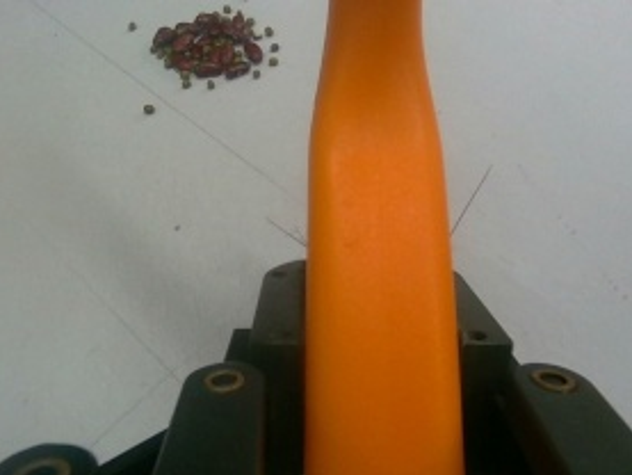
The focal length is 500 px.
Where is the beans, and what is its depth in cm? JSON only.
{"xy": [208, 46], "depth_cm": 27.7}
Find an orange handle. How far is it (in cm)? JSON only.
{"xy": [384, 284], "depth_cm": 7.6}
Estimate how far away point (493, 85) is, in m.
0.267
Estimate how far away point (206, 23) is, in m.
0.286
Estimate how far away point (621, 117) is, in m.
0.256
